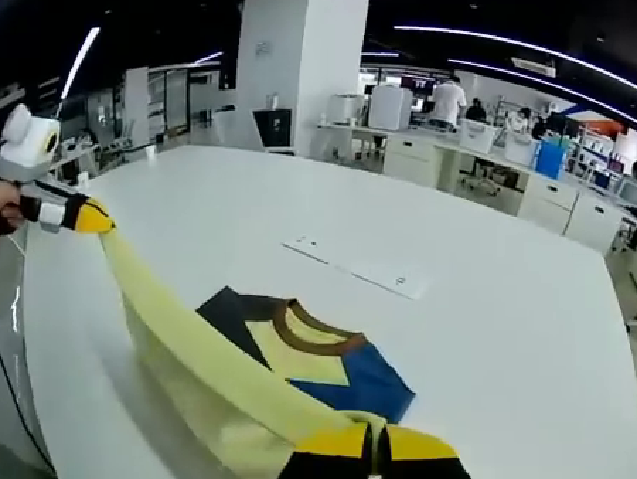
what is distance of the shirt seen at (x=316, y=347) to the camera 14.4 in
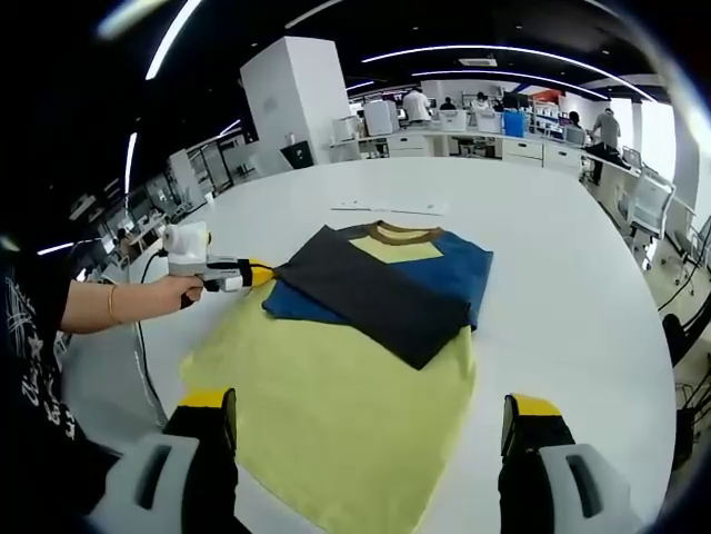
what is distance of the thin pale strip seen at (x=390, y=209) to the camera 20.2 in
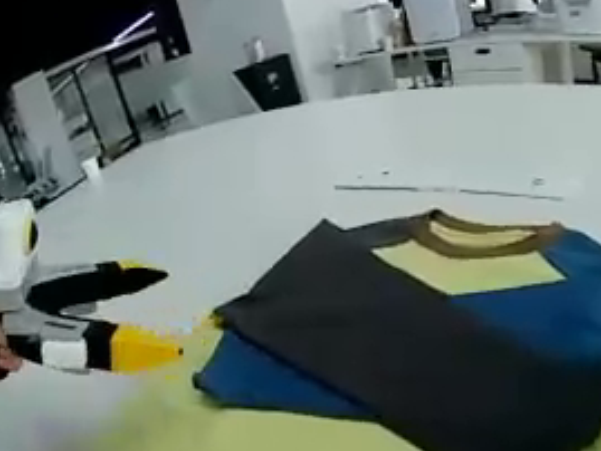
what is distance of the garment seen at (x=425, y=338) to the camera 11.5 in
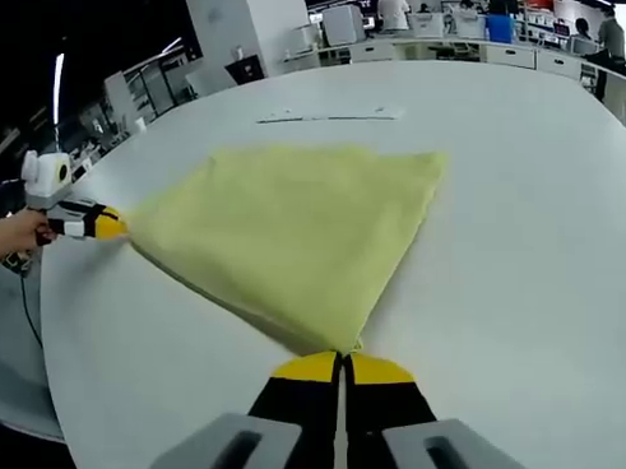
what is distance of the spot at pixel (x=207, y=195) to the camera 11.8 in
